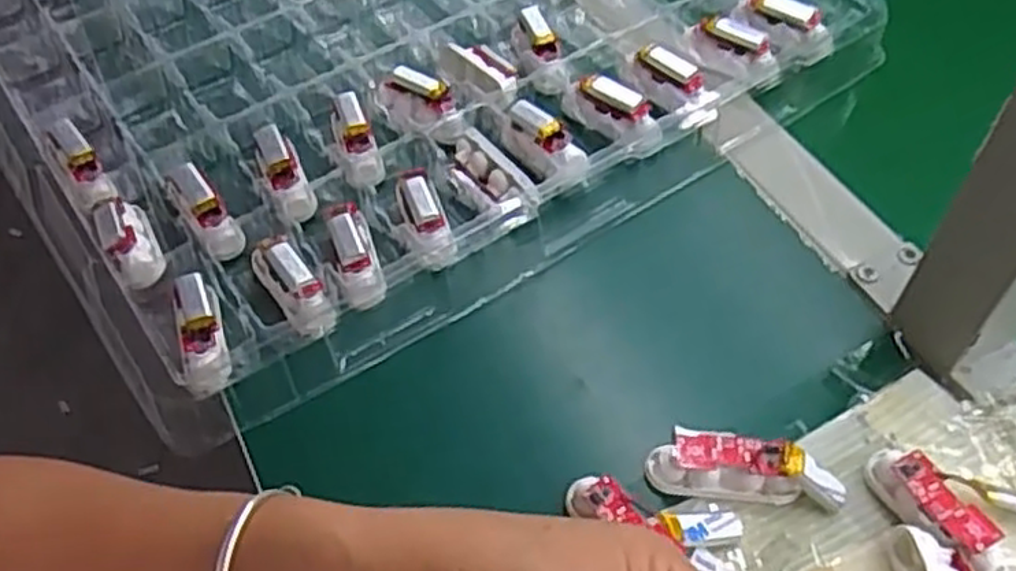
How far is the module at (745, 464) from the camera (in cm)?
37.8
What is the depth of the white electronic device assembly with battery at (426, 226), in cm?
46.0
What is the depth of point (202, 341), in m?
0.417
